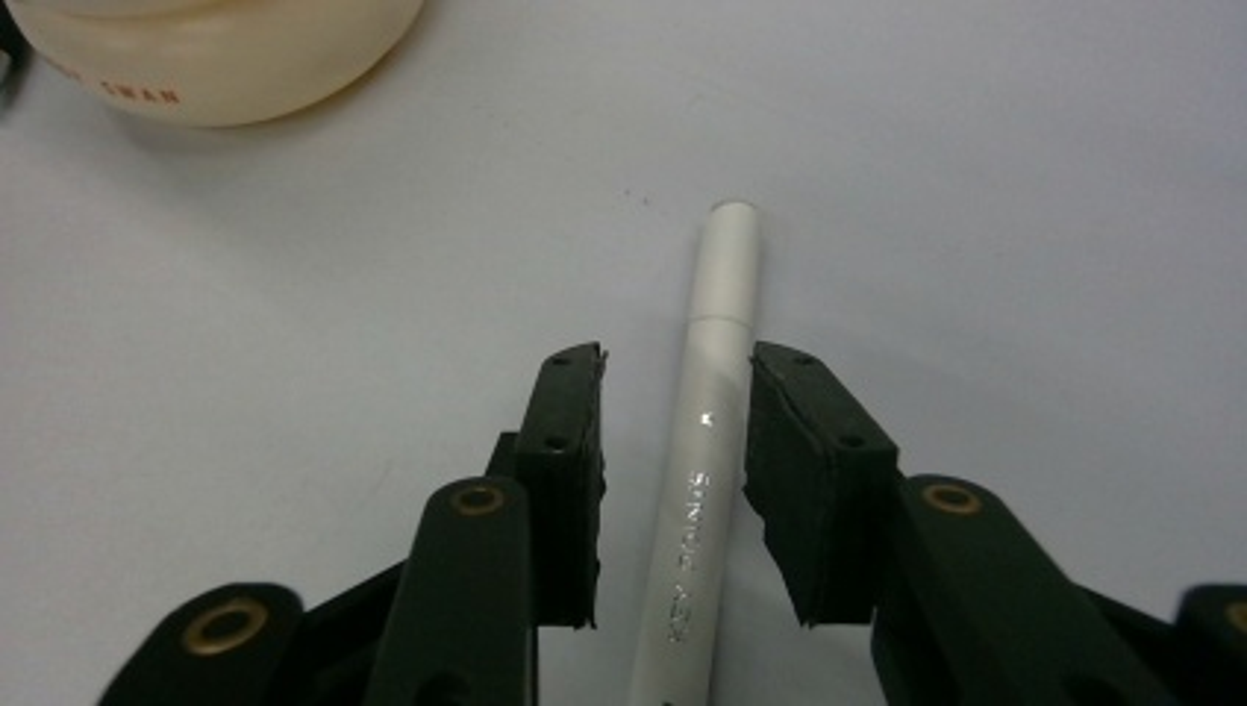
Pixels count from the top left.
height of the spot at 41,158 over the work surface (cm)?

0cm.

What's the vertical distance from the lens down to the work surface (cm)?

12cm.

